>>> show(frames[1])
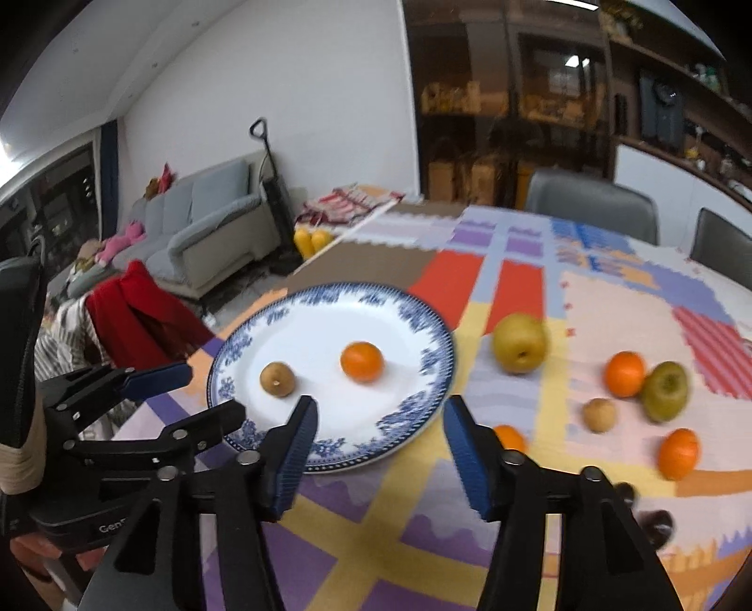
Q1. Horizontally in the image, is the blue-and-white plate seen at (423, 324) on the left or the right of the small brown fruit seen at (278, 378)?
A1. Right

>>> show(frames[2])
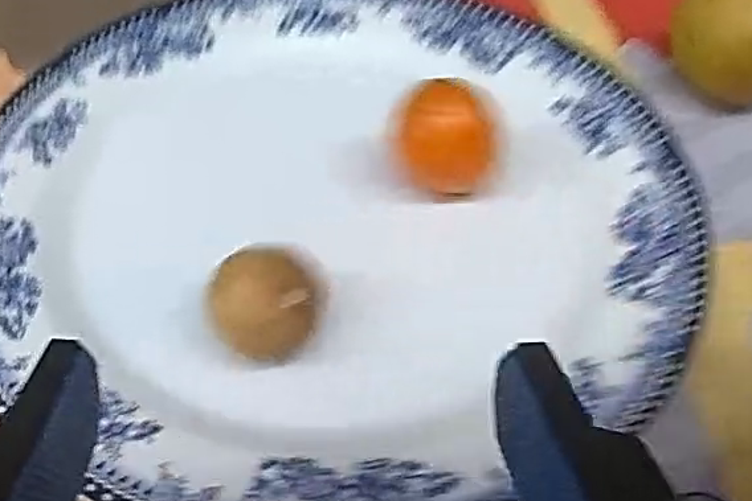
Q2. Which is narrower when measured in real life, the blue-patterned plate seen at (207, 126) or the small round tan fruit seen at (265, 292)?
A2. The small round tan fruit

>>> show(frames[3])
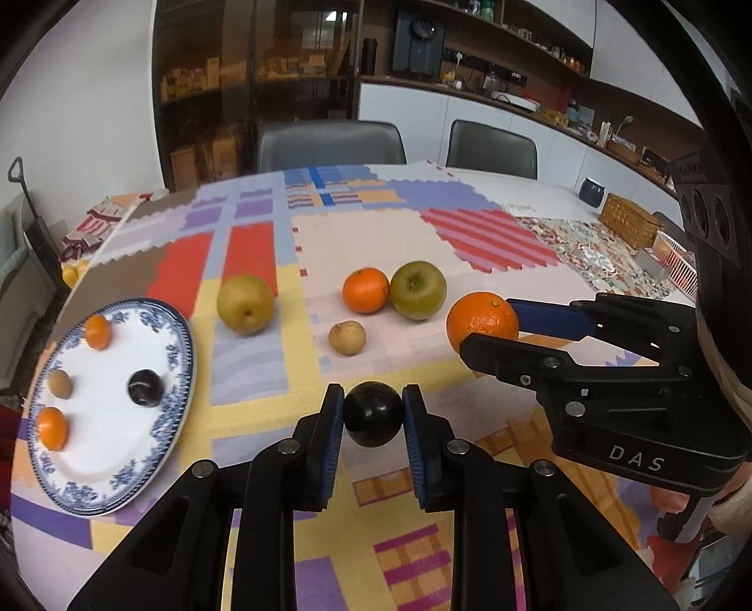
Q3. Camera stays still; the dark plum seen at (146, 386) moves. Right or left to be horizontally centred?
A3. Right

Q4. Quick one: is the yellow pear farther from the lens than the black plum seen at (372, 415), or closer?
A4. Farther

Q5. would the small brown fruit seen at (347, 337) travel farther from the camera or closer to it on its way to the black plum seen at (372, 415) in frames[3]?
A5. Closer

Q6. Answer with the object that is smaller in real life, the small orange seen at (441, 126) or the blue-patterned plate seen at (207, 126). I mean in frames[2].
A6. The small orange

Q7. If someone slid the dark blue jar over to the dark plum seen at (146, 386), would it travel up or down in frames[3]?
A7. Down

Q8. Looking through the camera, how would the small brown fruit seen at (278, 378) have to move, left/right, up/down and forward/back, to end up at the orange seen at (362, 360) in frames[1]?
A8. Right 6.6 centimetres, up 1.5 centimetres, forward 0.1 centimetres

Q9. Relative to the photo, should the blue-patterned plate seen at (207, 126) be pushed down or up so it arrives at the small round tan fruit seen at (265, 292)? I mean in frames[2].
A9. Down

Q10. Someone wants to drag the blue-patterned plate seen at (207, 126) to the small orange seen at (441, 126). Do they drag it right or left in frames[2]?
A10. Right

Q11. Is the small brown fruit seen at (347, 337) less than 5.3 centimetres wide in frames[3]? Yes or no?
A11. Yes

